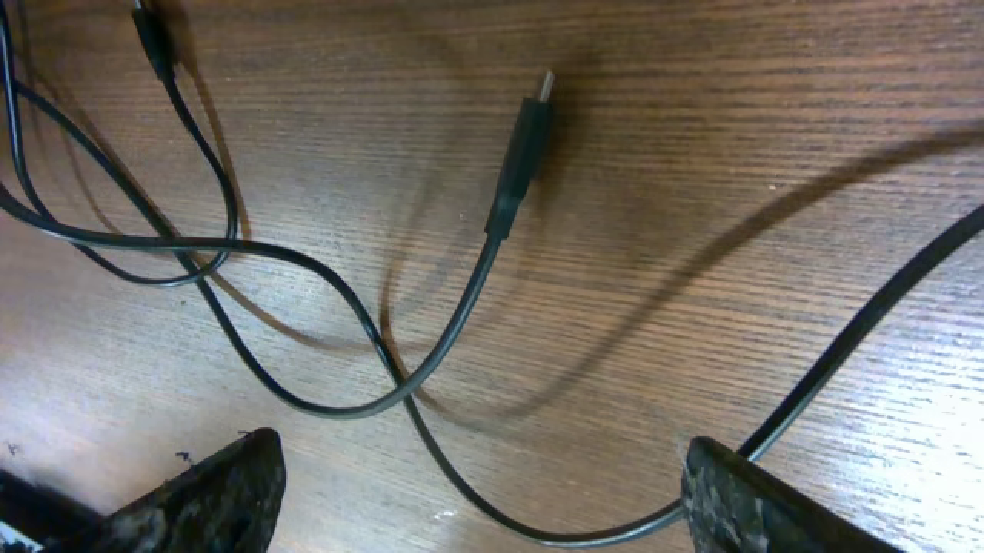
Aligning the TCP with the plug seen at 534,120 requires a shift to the right.
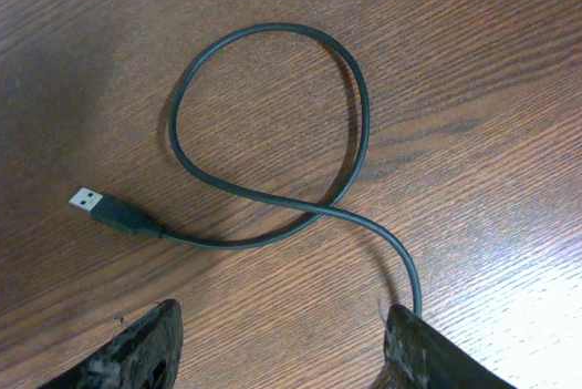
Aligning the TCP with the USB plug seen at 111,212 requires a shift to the left.
